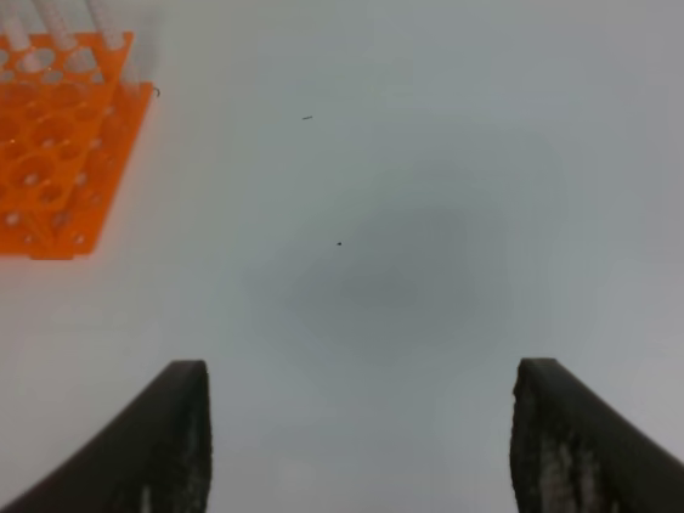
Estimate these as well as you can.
<question>Is the rack seen at (21,172) beyond where the jaws end up after a 0.7 metres advance along their pointing direction?</question>
<answer>No</answer>
<question>How far is the rack seen at (21,172) laterally from where the fingertips are?</question>
<answer>Left: 0.187 metres</answer>
